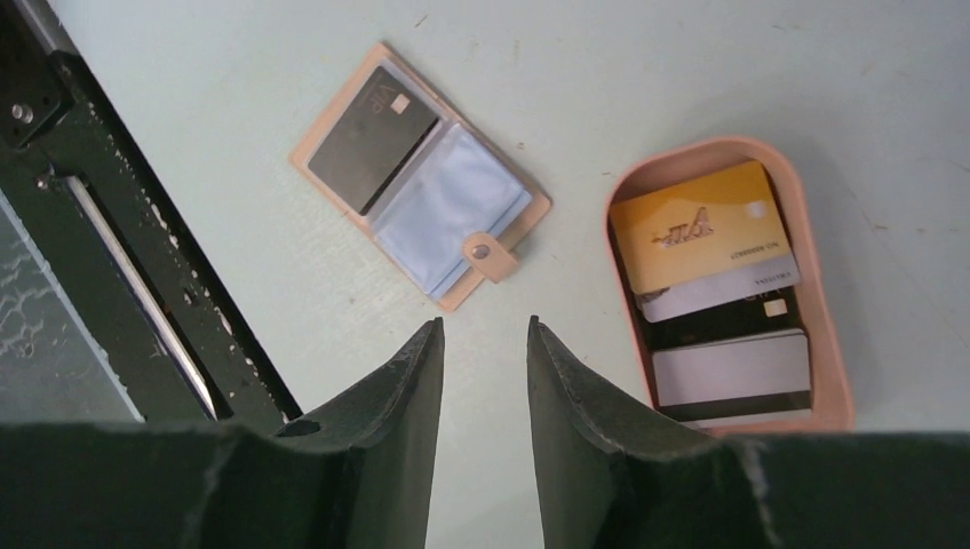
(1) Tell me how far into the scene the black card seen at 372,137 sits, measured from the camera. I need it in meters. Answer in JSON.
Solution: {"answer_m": 0.33}
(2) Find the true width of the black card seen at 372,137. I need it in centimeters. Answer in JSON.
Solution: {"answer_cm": 5}
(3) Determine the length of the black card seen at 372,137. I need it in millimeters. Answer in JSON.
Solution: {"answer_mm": 84}
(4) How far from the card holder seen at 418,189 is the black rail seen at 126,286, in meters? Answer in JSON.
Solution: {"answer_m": 0.26}
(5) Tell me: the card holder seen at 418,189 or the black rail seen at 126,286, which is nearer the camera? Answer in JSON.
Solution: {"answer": "card holder"}
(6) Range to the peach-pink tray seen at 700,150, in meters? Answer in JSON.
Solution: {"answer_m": 0.26}
